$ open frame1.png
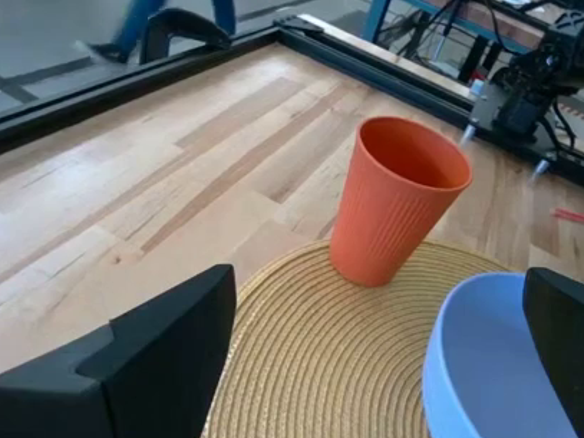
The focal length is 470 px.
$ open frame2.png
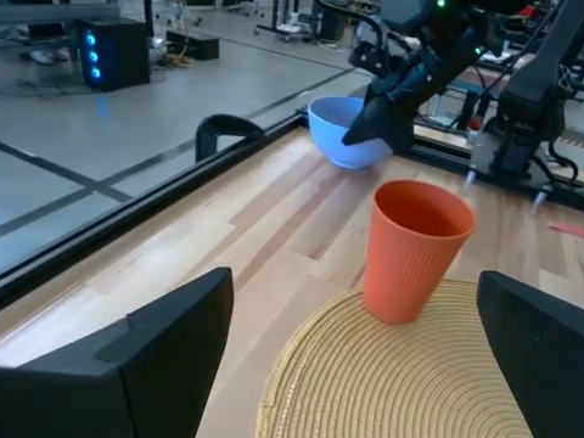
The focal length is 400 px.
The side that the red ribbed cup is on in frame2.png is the right.
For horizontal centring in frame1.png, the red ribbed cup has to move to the left.
